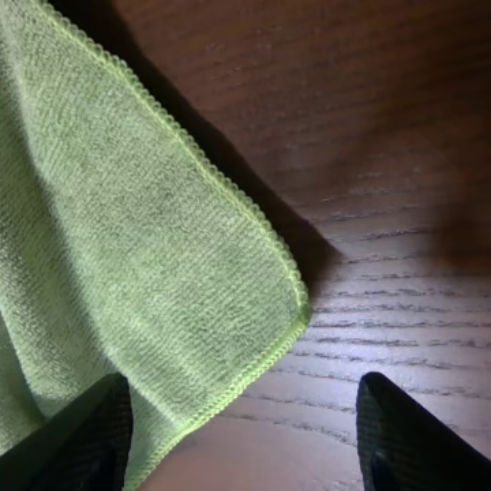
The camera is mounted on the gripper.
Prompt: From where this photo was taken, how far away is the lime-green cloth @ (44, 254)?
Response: That's 16 cm.

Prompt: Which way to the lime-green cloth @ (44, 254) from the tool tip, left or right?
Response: Left, I think.

